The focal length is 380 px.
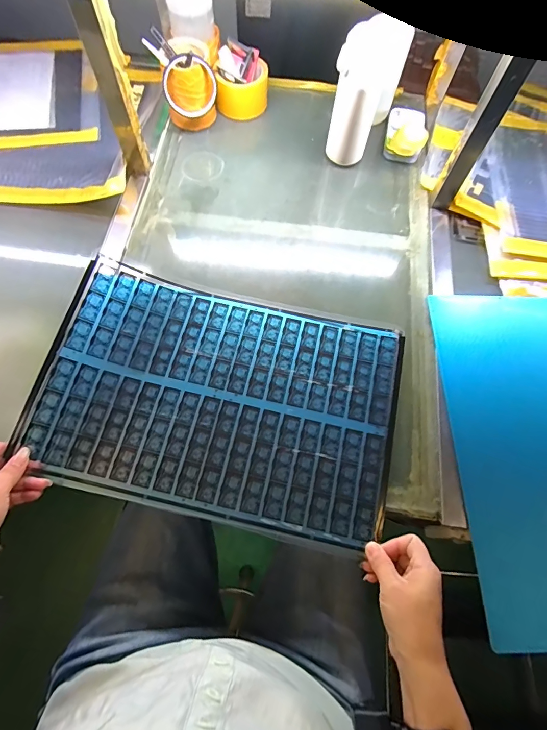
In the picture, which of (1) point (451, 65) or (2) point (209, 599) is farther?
(1) point (451, 65)

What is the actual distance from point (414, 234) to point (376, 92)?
21.2cm

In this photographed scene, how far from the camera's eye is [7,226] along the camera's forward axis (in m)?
0.644

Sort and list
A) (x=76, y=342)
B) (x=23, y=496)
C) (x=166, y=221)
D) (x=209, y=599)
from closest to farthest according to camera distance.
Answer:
1. (x=23, y=496)
2. (x=76, y=342)
3. (x=209, y=599)
4. (x=166, y=221)

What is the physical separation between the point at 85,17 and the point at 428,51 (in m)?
0.611

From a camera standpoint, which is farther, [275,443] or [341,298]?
[341,298]

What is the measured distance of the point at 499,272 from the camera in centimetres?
58.3

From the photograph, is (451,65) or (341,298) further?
(451,65)

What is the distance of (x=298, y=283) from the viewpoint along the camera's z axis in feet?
1.874

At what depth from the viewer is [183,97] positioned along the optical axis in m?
0.620

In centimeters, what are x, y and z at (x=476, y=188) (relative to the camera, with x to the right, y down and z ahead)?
(34.2, -29.7, 63.4)

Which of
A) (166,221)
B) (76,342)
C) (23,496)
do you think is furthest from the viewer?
(166,221)

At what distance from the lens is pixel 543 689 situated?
107.5cm

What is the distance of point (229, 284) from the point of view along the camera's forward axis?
0.567 meters

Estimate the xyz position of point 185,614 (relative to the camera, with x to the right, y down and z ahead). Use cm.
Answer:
(-11.3, 32.3, 48.7)

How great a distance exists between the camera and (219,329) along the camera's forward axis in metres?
0.530

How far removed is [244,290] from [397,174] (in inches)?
13.98

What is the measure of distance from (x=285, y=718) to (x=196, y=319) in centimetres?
44.0

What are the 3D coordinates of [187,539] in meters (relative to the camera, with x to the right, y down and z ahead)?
(-0.126, 0.256, 0.550)

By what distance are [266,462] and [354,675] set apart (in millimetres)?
267

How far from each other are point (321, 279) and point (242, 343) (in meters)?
0.162

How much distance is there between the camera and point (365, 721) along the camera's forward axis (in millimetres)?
340

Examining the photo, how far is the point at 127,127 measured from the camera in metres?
0.556
